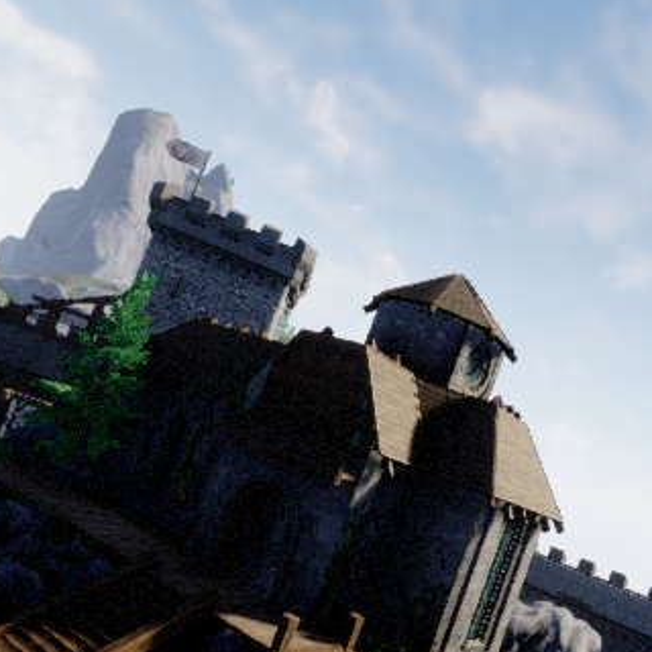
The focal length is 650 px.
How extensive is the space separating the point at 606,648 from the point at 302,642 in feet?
129

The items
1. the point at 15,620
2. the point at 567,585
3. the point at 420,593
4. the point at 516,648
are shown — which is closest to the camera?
the point at 15,620

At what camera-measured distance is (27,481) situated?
27.7 metres

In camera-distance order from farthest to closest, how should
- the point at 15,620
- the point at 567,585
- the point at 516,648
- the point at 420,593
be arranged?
the point at 567,585 > the point at 516,648 > the point at 420,593 > the point at 15,620

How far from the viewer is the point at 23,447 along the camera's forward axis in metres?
30.4

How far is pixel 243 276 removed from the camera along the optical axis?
5092 cm

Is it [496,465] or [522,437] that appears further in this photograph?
[522,437]

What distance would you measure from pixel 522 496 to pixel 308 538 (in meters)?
7.64

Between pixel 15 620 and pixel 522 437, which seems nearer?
pixel 15 620

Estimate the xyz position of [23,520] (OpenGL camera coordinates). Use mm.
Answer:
(-9650, -6517, -22559)

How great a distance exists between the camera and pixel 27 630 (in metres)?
17.7

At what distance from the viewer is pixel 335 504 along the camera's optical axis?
20115 millimetres

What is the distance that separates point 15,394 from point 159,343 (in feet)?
54.6

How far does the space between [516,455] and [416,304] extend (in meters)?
6.93

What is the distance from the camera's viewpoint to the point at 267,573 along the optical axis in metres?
25.2

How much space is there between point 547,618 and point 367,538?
984 centimetres

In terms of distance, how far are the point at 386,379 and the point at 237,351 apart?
36.7 feet

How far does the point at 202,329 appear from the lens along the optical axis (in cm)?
3414

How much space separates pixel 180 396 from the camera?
103 feet

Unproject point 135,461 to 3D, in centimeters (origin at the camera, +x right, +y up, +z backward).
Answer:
(-851, -643, -3131)

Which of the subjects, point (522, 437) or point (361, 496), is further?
point (522, 437)

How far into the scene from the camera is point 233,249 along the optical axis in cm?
5065

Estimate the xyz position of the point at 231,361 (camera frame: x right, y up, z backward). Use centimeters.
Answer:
(-407, -184, -3089)
